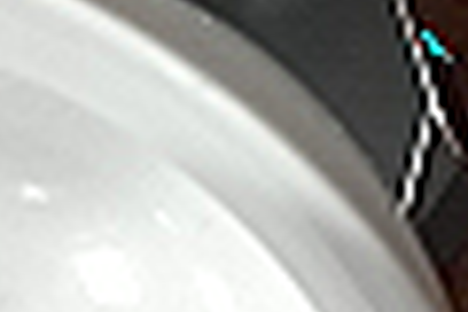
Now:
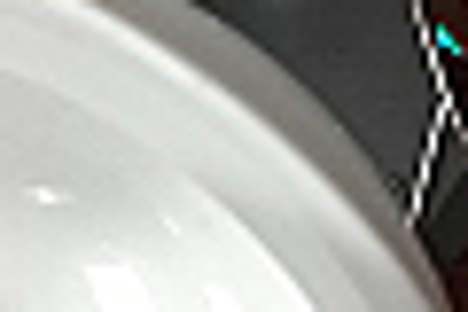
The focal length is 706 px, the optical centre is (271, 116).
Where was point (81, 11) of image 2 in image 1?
on the gripper
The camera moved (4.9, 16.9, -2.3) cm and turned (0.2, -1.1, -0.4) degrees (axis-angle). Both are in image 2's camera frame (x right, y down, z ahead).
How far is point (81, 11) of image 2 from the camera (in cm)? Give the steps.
Match in image 1: it moves with the camera, so can't triangulate
Depth ≈ 9.8 cm
